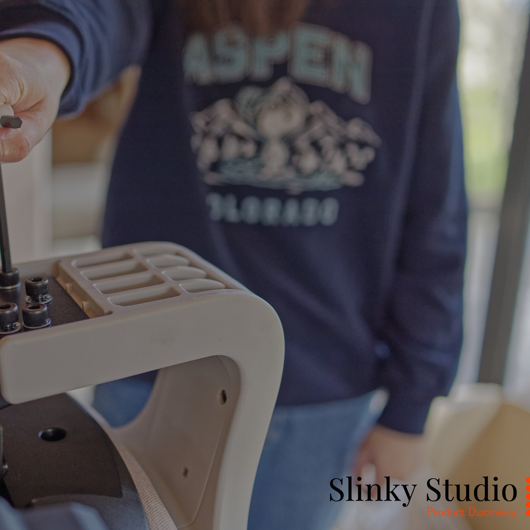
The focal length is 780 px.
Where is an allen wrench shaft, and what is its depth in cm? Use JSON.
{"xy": [1, 195], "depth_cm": 44.9}
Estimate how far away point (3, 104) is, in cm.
44.4
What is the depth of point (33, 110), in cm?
48.8
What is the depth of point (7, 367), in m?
0.401
